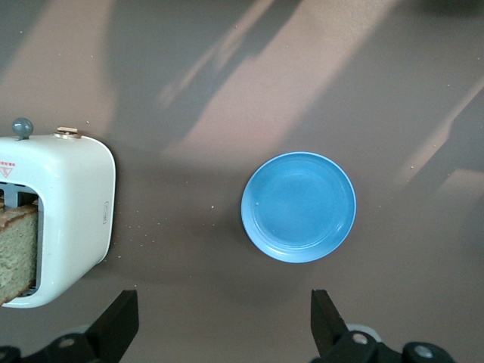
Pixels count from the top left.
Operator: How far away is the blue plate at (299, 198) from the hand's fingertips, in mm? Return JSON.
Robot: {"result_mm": 377}
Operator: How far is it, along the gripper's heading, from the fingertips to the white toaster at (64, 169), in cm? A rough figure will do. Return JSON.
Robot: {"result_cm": 21}
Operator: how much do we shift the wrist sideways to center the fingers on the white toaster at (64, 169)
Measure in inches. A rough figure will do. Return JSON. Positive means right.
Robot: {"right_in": -9}
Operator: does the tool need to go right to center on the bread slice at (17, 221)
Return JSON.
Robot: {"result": false}
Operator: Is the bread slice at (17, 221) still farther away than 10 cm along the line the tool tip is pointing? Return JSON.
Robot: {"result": true}
